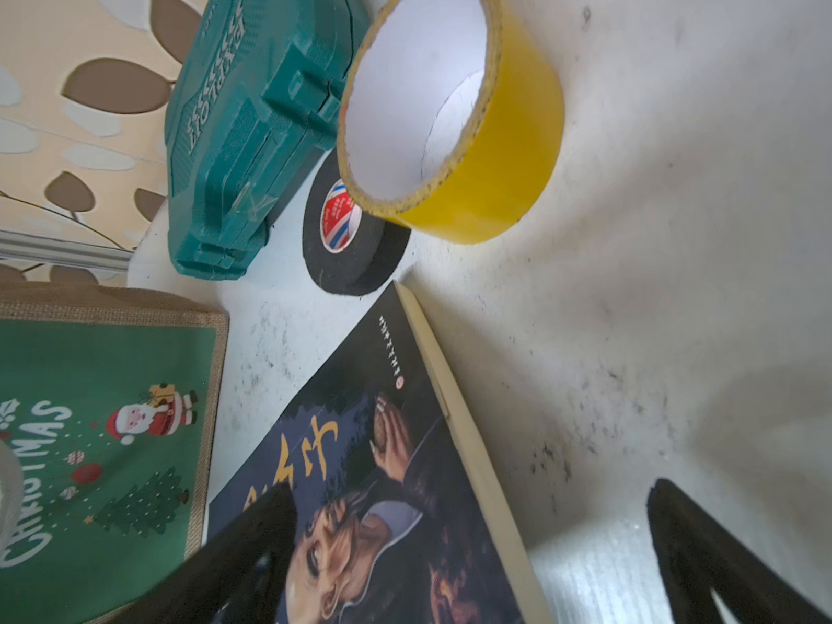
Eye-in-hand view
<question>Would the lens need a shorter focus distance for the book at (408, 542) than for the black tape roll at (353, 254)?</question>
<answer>yes</answer>
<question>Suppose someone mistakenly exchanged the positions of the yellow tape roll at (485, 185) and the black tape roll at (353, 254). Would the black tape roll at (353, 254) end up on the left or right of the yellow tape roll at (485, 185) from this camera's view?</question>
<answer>right</answer>
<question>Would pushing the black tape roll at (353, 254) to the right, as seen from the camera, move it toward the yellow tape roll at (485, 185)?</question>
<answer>yes</answer>
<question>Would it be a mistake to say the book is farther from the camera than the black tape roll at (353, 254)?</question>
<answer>yes</answer>
